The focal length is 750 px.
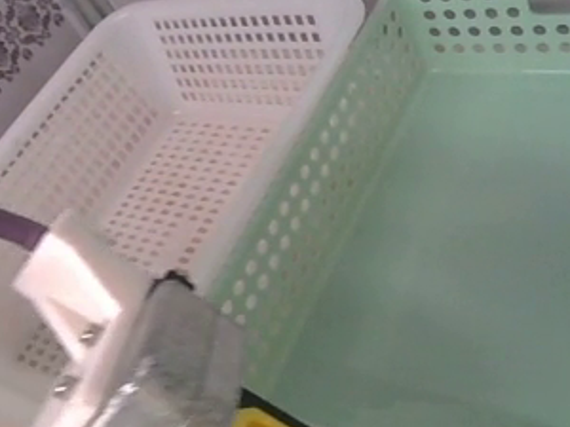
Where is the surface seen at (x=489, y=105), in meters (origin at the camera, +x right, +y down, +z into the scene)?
(0.141, -0.076, 0.538)

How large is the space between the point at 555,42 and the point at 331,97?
157 millimetres

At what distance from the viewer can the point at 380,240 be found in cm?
50.0

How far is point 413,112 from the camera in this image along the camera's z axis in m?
0.561

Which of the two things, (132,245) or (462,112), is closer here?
(462,112)

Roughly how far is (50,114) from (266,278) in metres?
0.264

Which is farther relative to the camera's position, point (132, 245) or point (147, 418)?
point (132, 245)

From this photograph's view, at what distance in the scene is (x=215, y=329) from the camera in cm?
17.0

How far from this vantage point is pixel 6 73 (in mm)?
804

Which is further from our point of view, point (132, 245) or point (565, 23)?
point (132, 245)

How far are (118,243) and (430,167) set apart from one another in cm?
25.1

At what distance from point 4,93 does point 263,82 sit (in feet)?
1.180

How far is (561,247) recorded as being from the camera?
0.446m

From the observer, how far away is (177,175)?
623 millimetres

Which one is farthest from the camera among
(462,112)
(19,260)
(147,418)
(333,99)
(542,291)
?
(19,260)

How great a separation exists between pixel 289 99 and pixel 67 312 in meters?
0.447

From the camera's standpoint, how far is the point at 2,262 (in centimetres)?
56.8

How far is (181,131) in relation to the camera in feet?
2.169

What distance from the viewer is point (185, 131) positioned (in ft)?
2.161

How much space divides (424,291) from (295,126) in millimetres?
126

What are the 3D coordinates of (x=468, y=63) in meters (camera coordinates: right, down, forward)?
(0.130, -0.108, 0.553)

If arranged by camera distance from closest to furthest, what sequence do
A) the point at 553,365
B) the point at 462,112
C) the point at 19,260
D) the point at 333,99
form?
the point at 553,365 → the point at 333,99 → the point at 462,112 → the point at 19,260

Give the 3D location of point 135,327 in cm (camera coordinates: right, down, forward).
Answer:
(-3.1, 2.4, 15.4)
